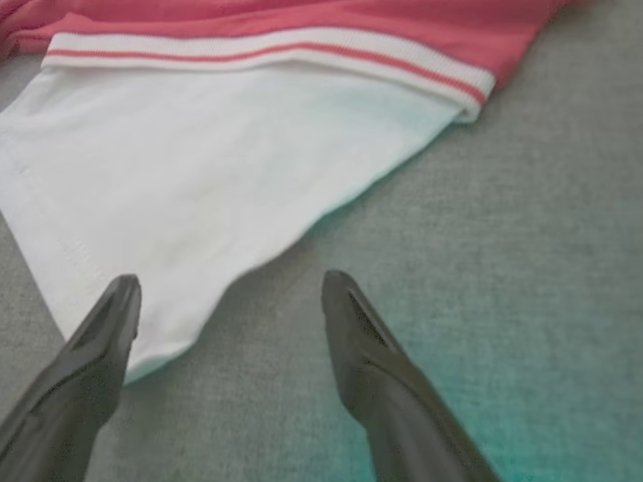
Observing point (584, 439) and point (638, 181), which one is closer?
point (584, 439)

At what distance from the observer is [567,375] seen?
99mm

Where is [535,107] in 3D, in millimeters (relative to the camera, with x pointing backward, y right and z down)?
(-140, 58, -37)

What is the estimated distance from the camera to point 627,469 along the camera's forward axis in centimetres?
9.0

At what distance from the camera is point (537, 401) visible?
0.097 m

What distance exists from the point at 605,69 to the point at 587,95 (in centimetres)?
1.3

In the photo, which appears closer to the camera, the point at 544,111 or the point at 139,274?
the point at 139,274

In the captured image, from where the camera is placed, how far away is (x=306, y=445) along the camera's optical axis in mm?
94

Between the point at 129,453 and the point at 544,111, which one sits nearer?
the point at 129,453

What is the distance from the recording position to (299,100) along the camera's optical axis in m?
0.147

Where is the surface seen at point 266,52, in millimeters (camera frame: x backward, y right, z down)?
(-157, -19, -65)

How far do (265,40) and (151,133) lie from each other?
0.052 metres

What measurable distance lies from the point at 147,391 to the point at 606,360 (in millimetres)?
97

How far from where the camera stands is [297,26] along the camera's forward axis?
0.521 ft

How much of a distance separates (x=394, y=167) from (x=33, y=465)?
0.358 feet

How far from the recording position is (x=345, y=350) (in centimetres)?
8.9

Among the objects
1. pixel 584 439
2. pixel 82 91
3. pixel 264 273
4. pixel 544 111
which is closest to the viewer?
pixel 584 439

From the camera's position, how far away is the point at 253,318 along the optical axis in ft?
0.358

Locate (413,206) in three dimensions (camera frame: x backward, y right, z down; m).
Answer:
(-0.124, 0.023, -0.009)

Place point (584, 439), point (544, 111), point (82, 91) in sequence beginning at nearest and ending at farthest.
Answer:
point (584, 439), point (544, 111), point (82, 91)

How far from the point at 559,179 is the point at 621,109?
3.1cm

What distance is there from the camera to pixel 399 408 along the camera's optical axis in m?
0.077

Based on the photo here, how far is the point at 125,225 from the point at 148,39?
0.090m
